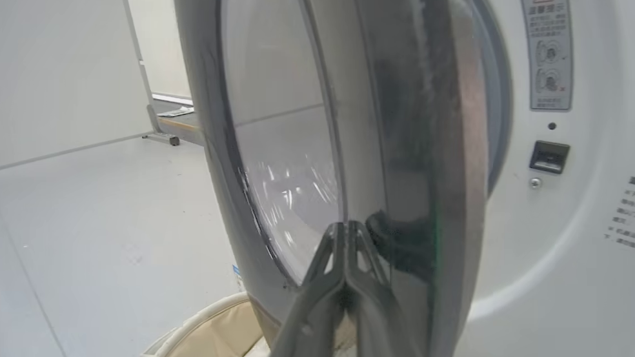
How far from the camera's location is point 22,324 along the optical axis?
766 millimetres

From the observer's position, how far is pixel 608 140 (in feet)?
0.549

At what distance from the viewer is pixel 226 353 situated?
50.3 cm

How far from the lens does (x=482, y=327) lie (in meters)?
0.274

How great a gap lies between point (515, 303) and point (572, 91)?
0.553 ft

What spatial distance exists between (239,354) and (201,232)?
0.621m

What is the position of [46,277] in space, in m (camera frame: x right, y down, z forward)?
(-0.758, 0.279, 0.921)

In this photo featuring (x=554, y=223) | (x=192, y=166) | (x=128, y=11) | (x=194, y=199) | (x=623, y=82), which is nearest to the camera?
(x=623, y=82)

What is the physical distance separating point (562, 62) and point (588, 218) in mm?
100

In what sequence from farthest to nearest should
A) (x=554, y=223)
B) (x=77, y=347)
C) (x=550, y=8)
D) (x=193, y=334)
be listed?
1. (x=77, y=347)
2. (x=193, y=334)
3. (x=554, y=223)
4. (x=550, y=8)

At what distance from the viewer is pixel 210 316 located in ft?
1.565

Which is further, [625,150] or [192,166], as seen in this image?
[192,166]

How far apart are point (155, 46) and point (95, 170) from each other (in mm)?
823

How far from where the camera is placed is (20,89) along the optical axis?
1649 millimetres

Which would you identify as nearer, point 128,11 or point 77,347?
point 77,347

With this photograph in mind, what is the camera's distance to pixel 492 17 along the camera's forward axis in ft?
0.666

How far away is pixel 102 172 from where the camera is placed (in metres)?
1.647

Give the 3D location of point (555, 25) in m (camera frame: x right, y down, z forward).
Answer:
(0.143, -0.092, 0.177)

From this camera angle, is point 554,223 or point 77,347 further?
point 77,347

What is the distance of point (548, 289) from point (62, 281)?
1.127 metres

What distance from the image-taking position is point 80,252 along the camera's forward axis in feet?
3.381

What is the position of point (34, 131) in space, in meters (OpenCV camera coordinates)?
(-1.464, -0.243, 1.726)

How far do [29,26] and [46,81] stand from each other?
0.259 meters
